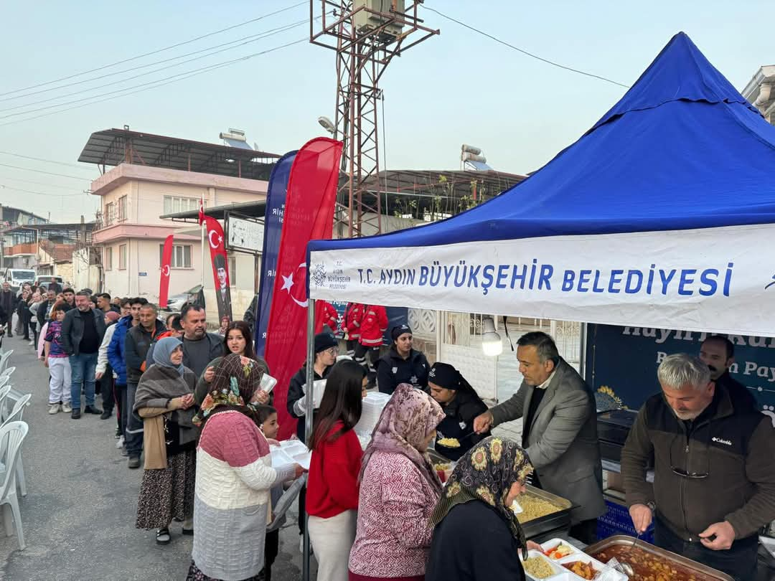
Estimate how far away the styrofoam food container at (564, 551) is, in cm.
260.7
